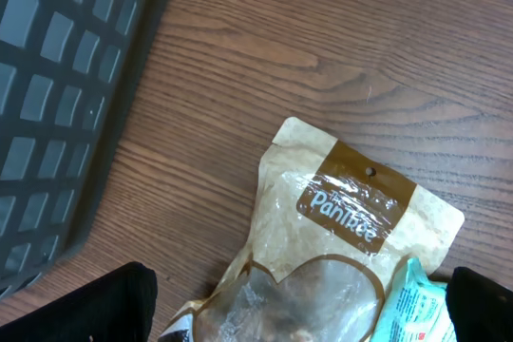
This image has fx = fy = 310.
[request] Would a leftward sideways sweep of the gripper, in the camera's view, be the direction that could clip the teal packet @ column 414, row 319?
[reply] no
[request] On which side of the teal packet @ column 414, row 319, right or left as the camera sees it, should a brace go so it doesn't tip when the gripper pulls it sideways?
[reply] left
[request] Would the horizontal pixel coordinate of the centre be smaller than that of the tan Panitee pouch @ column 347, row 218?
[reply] yes
